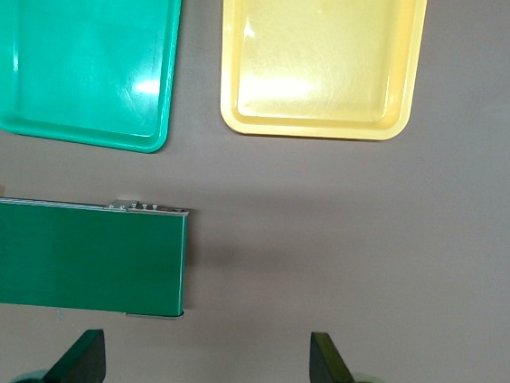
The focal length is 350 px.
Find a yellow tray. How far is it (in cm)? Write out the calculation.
Pixel: (320, 66)
Edges: (223, 61), (416, 67)
Span in the image = √((416 - 223)² + (67 - 61)²) = 193 px
Real span ≈ 26.4 cm
Depth = focal length · real span / span in the image = 350 · 26.4 / 193 = 47.9 cm
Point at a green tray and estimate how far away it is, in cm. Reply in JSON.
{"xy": [81, 62], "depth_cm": 49.7}
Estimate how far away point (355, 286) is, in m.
0.569
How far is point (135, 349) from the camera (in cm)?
59.5
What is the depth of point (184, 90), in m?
0.505
